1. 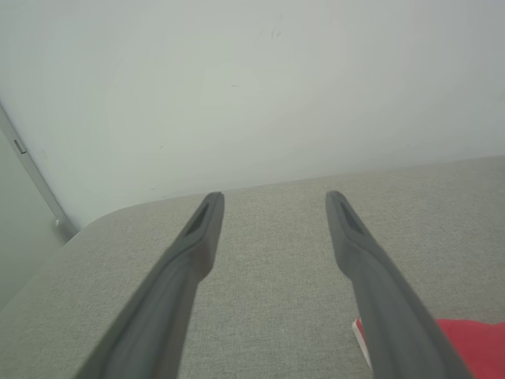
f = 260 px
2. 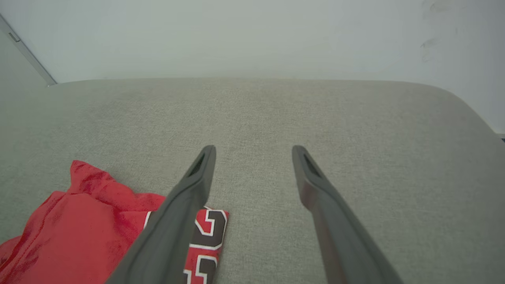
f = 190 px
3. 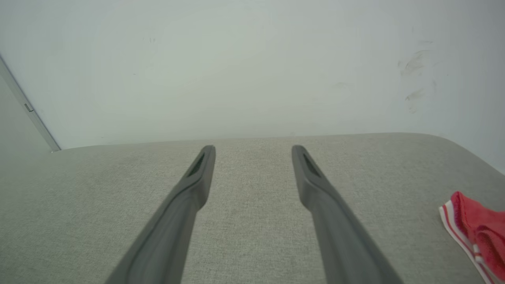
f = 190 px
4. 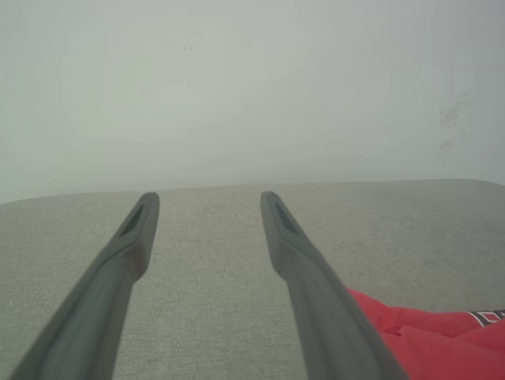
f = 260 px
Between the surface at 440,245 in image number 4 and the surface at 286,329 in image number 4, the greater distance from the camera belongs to the surface at 440,245 in image number 4.
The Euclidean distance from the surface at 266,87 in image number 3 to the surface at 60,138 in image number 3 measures 95.4 centimetres.
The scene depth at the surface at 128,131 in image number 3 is 74.7 centimetres.
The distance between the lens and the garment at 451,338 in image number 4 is 22.2 centimetres.
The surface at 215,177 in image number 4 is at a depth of 69.4 centimetres.
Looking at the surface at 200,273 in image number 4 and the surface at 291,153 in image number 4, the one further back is the surface at 291,153 in image number 4.
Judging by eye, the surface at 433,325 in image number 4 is 24.7 centimetres from the camera.
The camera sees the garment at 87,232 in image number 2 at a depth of 19.1 centimetres.
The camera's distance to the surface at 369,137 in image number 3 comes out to 41.5 centimetres.
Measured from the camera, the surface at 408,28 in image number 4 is 63.2 centimetres away.
